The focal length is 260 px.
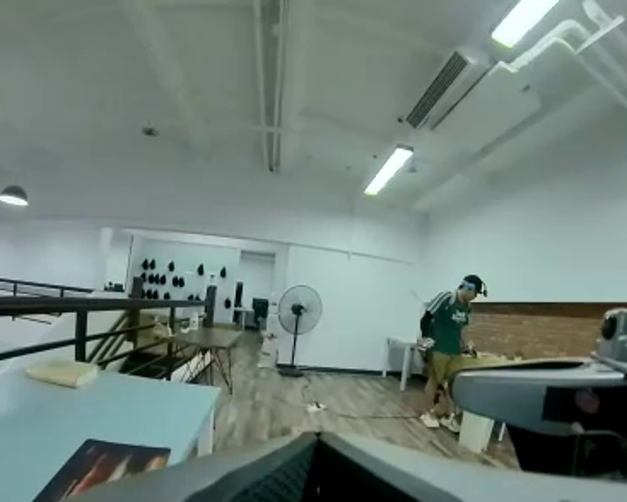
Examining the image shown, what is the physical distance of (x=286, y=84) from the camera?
8.439 ft

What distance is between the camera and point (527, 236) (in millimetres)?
2379

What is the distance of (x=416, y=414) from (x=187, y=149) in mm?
5238

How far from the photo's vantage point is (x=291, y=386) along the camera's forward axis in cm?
296.2

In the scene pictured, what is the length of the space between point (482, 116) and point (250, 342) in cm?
580.4

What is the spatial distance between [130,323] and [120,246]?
226.5 cm

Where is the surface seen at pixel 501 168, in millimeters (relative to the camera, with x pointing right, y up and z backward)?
(2363, 1148, -2886)

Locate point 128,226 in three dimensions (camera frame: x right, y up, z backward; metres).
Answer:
(-3.179, 0.546, -3.960)

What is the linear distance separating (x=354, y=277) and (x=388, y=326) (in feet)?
3.364

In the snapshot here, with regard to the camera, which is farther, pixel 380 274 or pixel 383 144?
pixel 380 274

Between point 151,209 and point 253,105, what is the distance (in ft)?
7.973

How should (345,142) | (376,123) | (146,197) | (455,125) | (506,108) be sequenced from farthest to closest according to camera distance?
(146,197), (345,142), (376,123), (455,125), (506,108)

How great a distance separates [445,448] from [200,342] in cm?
220.7

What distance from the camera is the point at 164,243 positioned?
18.817 feet

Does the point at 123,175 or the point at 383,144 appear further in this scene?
the point at 123,175

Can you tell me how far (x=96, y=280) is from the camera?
12.823 feet

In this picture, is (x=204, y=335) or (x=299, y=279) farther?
(x=299, y=279)

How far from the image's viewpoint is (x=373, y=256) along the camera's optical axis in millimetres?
4331

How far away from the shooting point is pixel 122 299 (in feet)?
4.867

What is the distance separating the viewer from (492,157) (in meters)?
2.773

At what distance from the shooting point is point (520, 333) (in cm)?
224.7

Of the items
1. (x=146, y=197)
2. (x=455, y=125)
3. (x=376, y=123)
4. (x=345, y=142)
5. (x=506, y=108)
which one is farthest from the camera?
(x=146, y=197)

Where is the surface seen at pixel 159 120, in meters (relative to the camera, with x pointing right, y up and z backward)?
(-2.199, 1.995, -3.364)
